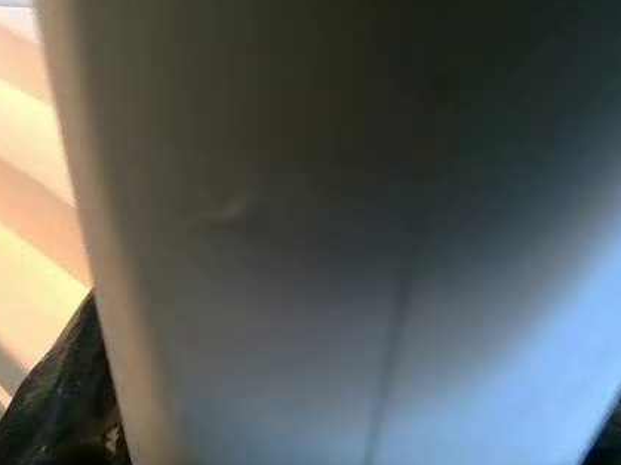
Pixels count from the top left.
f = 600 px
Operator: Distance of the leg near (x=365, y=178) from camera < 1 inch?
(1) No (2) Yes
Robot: (1)
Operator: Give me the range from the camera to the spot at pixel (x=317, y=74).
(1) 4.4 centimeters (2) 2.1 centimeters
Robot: (1)
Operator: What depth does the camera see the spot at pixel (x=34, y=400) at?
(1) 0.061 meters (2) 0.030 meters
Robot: (1)
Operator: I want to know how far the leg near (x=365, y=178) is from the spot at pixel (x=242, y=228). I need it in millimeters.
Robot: 12 millimeters
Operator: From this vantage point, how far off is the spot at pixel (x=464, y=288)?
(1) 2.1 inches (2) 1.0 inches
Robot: (1)
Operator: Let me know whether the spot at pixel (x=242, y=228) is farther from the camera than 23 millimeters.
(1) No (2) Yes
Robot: (2)
